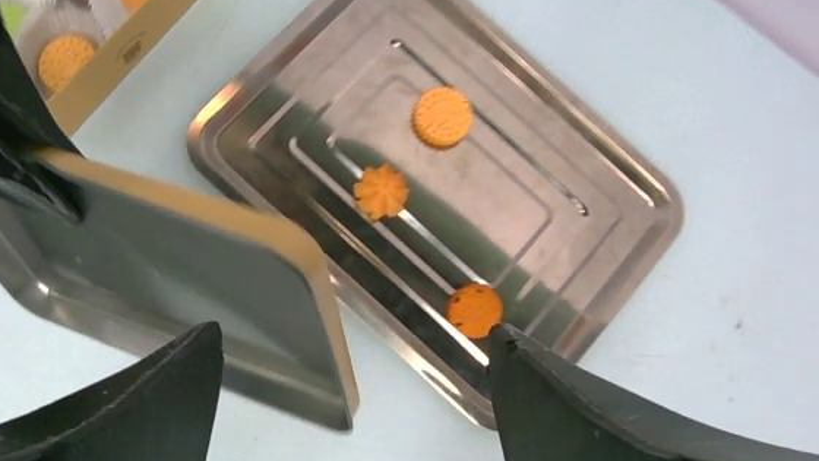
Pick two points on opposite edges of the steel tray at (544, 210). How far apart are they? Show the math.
Physical span ≈ 34.8 cm
Edge pixels: (280, 33), (602, 330)
Span in the image = √((602 − 280)² + (330 − 33)²) = 438 px
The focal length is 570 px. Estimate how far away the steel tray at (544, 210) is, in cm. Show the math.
Distance = focal length × physical span ÷ span in the image = 570 × 34.8 ÷ 438 = 45.3 cm
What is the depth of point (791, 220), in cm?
48.5
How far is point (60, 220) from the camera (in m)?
0.23
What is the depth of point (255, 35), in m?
0.47
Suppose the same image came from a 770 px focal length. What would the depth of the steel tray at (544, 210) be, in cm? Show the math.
Distance = focal length × physical span ÷ span in the image = 770 × 34.8 ÷ 438 = 61.2 cm
